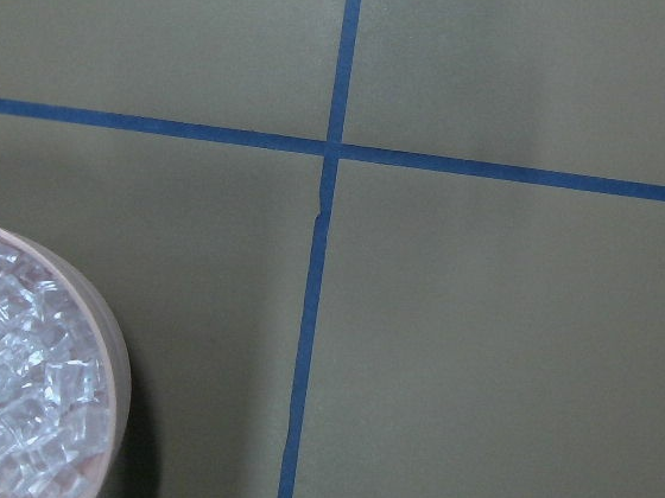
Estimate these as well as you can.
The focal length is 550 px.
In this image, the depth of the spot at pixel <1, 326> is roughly 32 cm.
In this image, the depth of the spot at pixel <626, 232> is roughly 36 cm.
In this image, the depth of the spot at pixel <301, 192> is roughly 37 cm.
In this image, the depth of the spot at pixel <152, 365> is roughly 37 cm.
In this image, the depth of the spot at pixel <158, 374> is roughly 37 cm.
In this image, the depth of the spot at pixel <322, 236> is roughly 37 cm.
